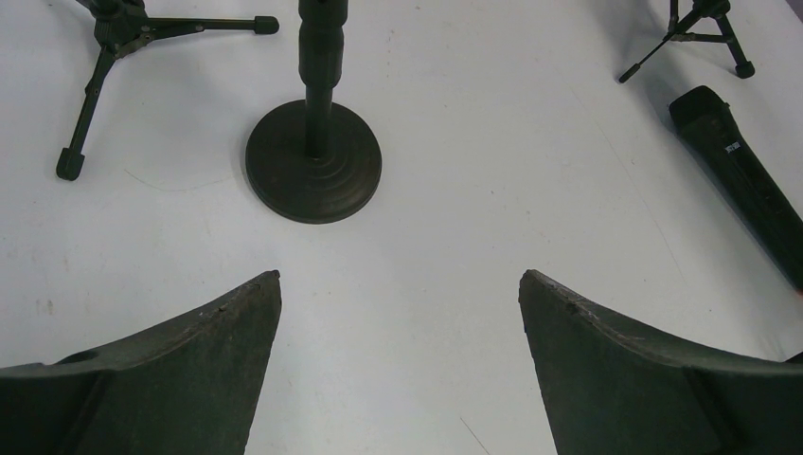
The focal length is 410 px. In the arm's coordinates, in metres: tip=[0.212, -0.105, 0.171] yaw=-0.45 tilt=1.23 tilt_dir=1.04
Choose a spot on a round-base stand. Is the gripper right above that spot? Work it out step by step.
Round-base stand: pixel (316, 190)
Spot straight below the gripper: (354, 330)
Gap right in the image ≈ -0.036 m
Gap up in the image ≈ 0.106 m
Image right, in the arm's axes = (cos(yaw), sin(yaw)) = (cos(-0.45), sin(-0.45)) = (0.900, -0.435)
Image up, in the arm's axes = (-sin(yaw), cos(yaw)) = (0.435, 0.900)
Move = gap right × image right + gap up × image up = -0.036 × (0.900, -0.435) + 0.106 × (0.435, 0.900) = (0.014, 0.111) m
Target = tip + move = (0.212, -0.105) + (0.014, 0.111) = (0.226, 0.006) m
Length of the move = √(0.014² + 0.111²) = 0.112 m
Lined up (within 0.02 m)? 0.112 ≥ 0.02, so no
